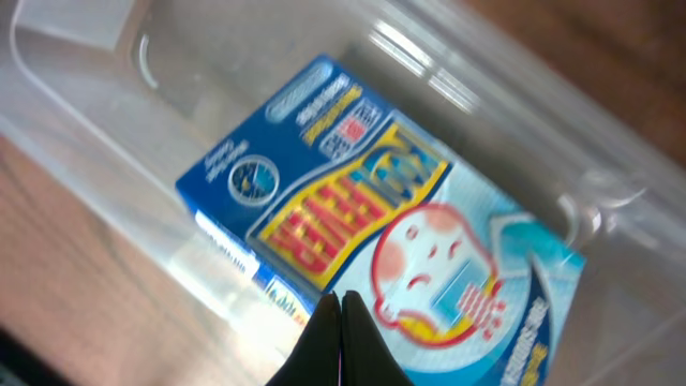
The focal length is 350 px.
Prompt: camera distance: the surface at x=567, y=224 less than the surface at x=437, y=225?
Response: No

Prompt: Identify the one closer to the camera: the surface at x=606, y=32 or the surface at x=343, y=339.
Response: surface at x=343, y=339

Prompt: how about the surface at x=263, y=150, is it farther than 12 cm from the camera
Response: Yes

Prompt: Give me the depth of the surface at x=622, y=69. [centimetres] Number only.
Response: 17.2

